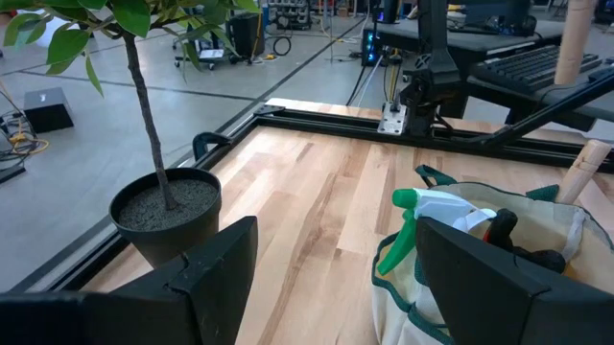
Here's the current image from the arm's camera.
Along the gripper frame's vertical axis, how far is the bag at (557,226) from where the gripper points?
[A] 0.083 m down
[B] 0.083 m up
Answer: A
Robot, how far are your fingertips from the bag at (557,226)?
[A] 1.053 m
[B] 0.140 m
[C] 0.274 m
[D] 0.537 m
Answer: C
